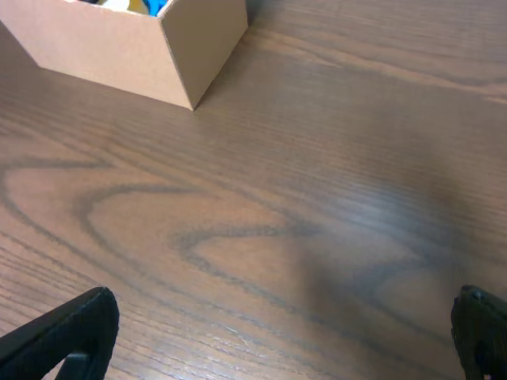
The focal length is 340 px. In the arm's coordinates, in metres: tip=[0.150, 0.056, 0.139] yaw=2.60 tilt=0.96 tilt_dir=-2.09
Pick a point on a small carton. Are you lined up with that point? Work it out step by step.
Small carton: pixel (152, 56)
Going straight down, the gripper lands at: (291, 357)
Offset right in the image ≈ -0.111 m
Offset up in the image ≈ 0.220 m
Image right, in the arm's axes = (cos(yaw), sin(yaw)) = (cos(2.60), sin(2.60)) = (-0.857, 0.516)
Image up, in the arm's axes = (-sin(yaw), cos(yaw)) = (-0.516, -0.857)
Move = offset right · image right + offset up · image up = -0.111 · (-0.857, 0.516) + 0.220 · (-0.516, -0.857) = (-0.018, -0.246) m
Goal = tip + move = (0.150, 0.056) + (-0.018, -0.246) = (0.132, -0.190) m
Distance to move = √((-0.018)² + (-0.246)²) = 0.247 m
Lined up (within 0.02 m)? 0.247 ≥ 0.02, so no
